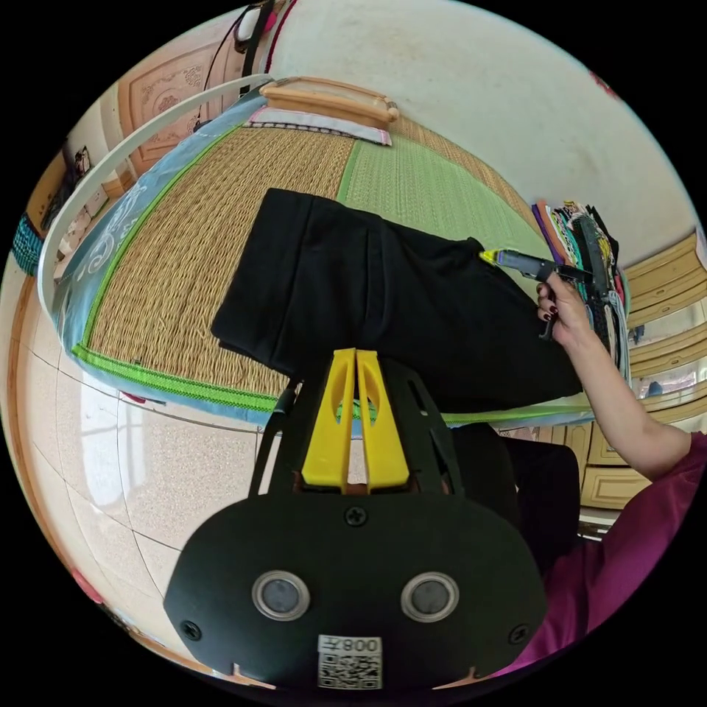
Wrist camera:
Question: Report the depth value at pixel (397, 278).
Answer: 255 millimetres

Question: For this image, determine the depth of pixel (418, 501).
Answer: 50 millimetres

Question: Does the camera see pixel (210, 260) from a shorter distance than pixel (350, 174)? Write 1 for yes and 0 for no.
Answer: 1

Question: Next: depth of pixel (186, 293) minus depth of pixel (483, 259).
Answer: -169 millimetres

